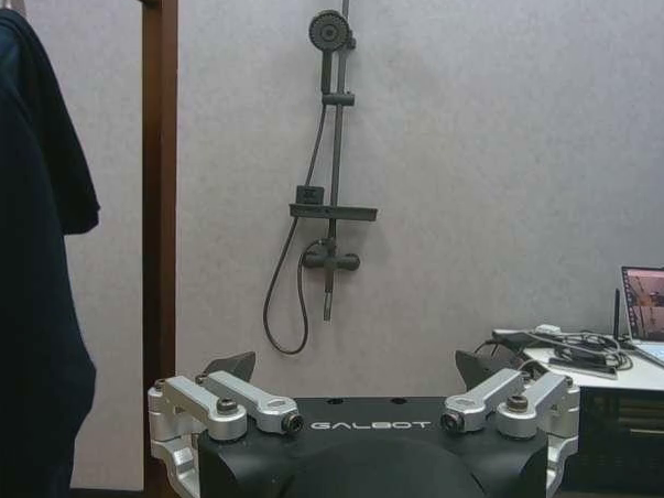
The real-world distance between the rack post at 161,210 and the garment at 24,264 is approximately 0.36 meters.
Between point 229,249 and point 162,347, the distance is 0.83 meters.
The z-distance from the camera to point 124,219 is 1.50 meters.
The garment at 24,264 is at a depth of 0.32 meters.
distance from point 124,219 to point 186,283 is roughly 0.30 meters
